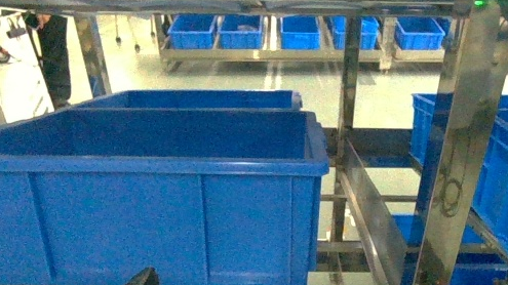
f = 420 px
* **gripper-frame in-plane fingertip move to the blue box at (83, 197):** 24.6 cm left, then 18.3 cm down.
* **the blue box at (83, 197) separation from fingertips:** 44.1 cm.
